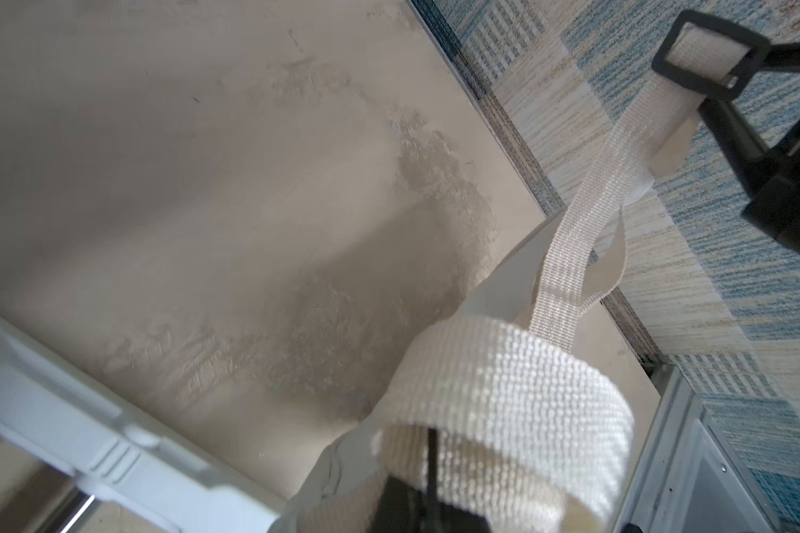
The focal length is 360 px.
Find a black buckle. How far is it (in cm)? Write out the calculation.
Location: (682, 78)
Edges: (667, 36), (752, 74)
Size in the image = √((752 - 667)² + (74 - 36)²) = 93 px
Actual size ≈ 4.2 cm
Distance = focal length × actual size / size in the image = 360 × 4.2 / 93 = 16.3 cm
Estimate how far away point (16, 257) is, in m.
0.209
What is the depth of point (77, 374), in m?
0.188
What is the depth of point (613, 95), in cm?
40.1
